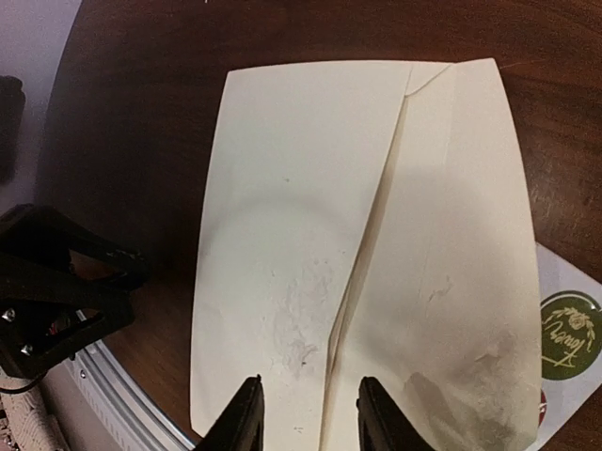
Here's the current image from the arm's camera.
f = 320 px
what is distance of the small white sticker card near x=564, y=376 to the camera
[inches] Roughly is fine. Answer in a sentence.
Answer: The small white sticker card near x=564, y=376 has a depth from the camera of 3 inches.
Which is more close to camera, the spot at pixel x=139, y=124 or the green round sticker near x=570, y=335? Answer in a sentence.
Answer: Between the spot at pixel x=139, y=124 and the green round sticker near x=570, y=335, the one closer to the camera is the green round sticker near x=570, y=335.
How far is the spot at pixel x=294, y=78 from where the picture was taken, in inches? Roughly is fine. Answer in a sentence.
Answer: The spot at pixel x=294, y=78 lies at roughly 5 inches from the camera.
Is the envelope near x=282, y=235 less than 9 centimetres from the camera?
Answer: No.
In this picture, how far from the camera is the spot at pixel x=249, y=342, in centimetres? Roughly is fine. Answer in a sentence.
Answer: Measured from the camera, the spot at pixel x=249, y=342 is 14 centimetres away.
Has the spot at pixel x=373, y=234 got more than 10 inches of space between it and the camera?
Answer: No.
